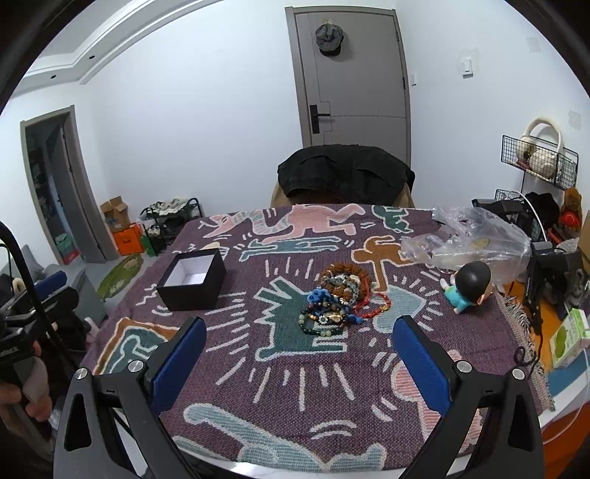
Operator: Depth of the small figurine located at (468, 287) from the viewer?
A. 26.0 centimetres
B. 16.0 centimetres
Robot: A. 26.0 centimetres
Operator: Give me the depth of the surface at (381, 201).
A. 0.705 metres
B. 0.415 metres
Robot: A. 0.705 metres
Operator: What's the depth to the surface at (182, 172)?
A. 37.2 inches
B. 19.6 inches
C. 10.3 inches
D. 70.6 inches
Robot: D. 70.6 inches
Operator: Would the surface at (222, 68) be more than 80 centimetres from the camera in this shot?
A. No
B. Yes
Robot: B. Yes
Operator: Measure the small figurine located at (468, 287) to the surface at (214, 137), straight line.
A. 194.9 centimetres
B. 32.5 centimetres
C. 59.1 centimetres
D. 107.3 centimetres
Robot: A. 194.9 centimetres
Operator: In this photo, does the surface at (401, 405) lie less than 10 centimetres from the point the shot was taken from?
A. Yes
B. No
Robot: B. No
